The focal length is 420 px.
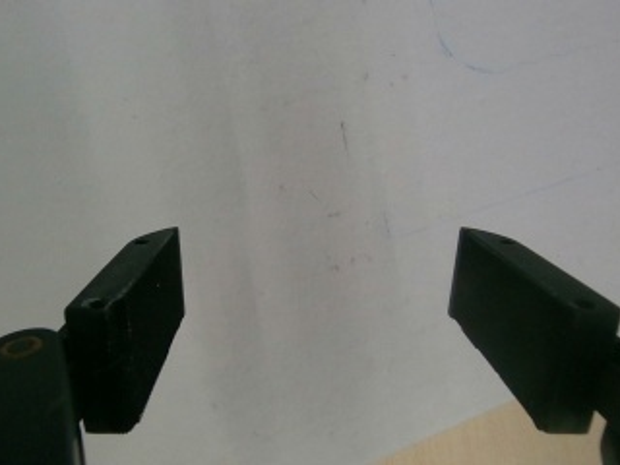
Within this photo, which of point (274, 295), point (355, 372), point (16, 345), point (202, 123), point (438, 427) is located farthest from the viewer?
point (438, 427)

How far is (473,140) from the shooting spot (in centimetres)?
23.7

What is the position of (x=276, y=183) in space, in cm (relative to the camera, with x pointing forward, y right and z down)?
(20.3, -1.7, -2.4)

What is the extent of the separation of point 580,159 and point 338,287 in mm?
168

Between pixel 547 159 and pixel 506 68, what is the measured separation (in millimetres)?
59

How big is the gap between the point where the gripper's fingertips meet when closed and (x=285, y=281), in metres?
0.10

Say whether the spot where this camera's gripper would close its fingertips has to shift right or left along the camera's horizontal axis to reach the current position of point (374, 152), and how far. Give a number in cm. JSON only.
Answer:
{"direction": "right", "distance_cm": 3.3}

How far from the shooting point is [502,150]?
244 millimetres

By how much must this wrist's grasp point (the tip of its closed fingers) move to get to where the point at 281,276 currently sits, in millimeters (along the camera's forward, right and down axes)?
(97, -14, 13)

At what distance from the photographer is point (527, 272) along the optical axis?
0.08 m

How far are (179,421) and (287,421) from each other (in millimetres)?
56

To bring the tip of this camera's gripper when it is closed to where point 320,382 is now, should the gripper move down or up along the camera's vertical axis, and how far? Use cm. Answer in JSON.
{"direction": "down", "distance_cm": 7.1}

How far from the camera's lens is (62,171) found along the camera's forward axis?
17.2cm

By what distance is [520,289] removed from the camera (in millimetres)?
84

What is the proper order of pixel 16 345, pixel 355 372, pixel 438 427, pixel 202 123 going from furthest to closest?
1. pixel 438 427
2. pixel 355 372
3. pixel 202 123
4. pixel 16 345

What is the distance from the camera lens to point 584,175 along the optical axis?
26.5 cm

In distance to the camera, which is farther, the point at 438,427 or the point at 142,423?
the point at 438,427

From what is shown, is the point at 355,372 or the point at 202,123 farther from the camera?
the point at 355,372

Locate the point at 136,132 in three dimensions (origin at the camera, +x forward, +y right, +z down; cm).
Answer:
(18.0, -7.7, -4.4)

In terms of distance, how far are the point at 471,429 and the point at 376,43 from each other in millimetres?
228

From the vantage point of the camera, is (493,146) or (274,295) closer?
(274,295)

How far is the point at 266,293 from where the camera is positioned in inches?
8.20

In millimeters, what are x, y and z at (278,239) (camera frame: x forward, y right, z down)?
(207, -16, 3)

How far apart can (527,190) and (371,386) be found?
0.472 ft

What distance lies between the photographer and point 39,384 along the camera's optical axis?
0.06 metres

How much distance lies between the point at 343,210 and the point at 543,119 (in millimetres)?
132

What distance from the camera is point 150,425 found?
0.20 m
